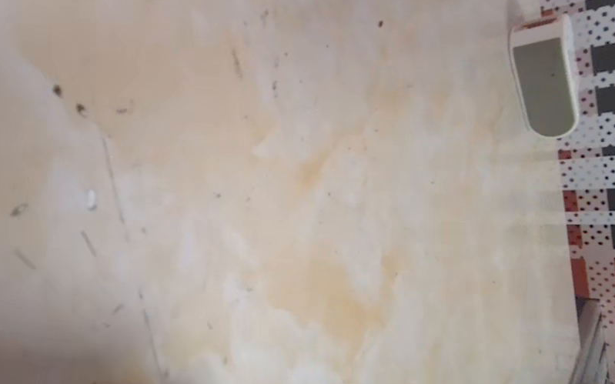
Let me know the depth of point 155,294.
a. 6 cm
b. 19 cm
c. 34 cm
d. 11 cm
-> d.
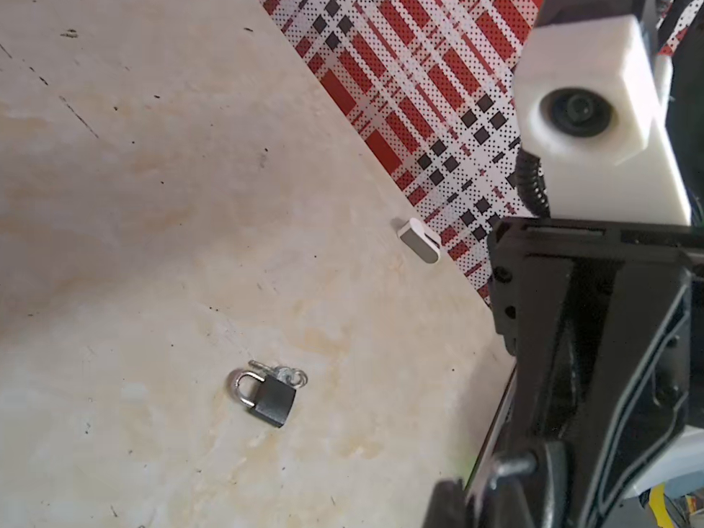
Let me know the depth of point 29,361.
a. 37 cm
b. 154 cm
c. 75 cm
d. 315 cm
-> a.
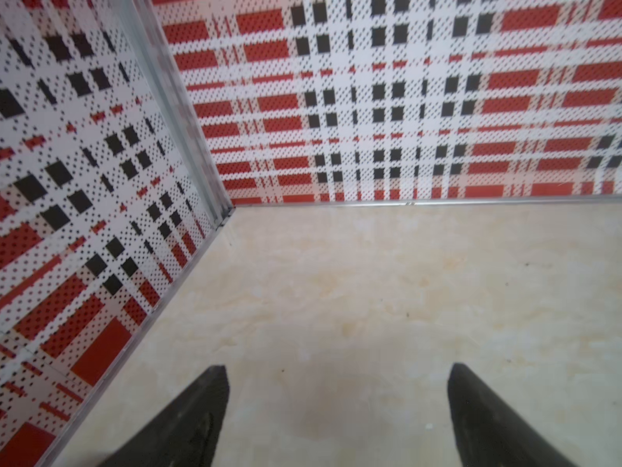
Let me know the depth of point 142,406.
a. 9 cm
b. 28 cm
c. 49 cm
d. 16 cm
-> b.
